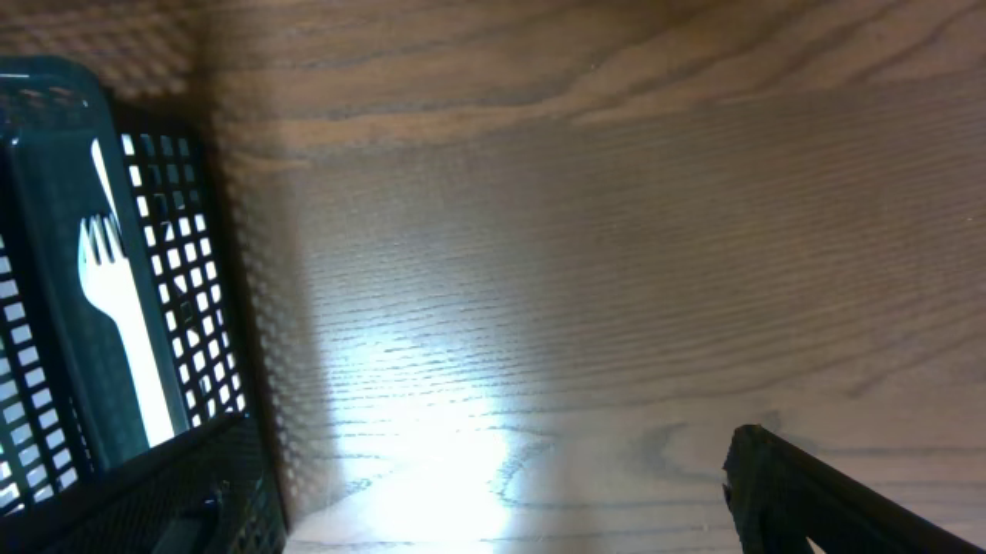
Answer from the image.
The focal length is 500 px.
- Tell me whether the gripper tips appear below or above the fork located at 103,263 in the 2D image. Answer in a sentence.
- The gripper tips appear below the fork located at 103,263 in the 2D image.
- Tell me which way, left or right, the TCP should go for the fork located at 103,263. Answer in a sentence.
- With respect to the fingers, the fork located at 103,263 is located on the left.
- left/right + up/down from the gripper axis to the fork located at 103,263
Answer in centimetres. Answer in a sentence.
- To line the gripper up with the fork located at 103,263 in its own frame, it should move 20.3 centimetres left and 3.2 centimetres down.
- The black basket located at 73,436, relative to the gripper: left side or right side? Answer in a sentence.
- Relative to the gripper, the black basket located at 73,436 is on the left.
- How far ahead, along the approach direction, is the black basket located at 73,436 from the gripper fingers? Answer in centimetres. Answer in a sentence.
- Along where the gripper points, the separation between its tips and the black basket located at 73,436 is 14.2 centimetres.
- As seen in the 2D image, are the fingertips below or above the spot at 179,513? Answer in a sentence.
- In the 2D image, the fingertips are above the spot at 179,513.
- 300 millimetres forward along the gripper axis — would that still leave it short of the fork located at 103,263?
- nope
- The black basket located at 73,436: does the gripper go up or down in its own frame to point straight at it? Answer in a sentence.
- To aim directly at the black basket located at 73,436, the end effector must shift, in its own frame, down.
